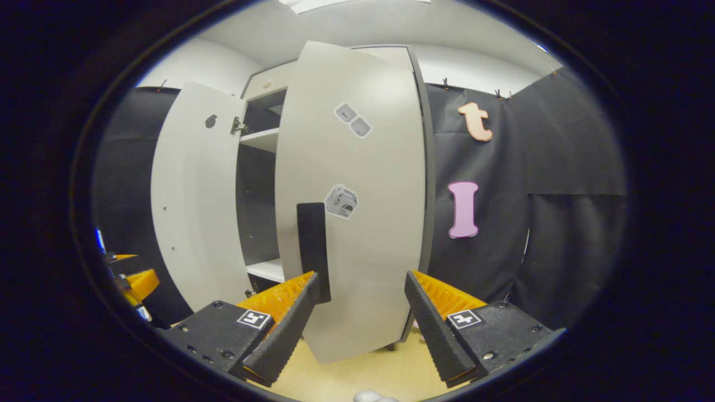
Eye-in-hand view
[request] Depth check: is the surface at 327,178 in front of the surface at 459,155 from the camera's point of view?
[reply] Yes.
[request] Does the camera see the surface at 248,187 from a shorter distance than the surface at 486,277?
[reply] Yes.
[request] Report the point-to-point distance between the surface at 419,146 and the surface at 386,103.
[reply] Around 4.5 inches.
[request] Distance, the surface at 486,277 to the surface at 327,178?
[reply] Around 41.9 inches.
[request] From the camera, how far is the surface at 329,242?
[reply] Around 12.1 inches.
[request] Please determine how far apart the surface at 248,187 and the surface at 329,242 are.
[reply] Around 14.6 inches.
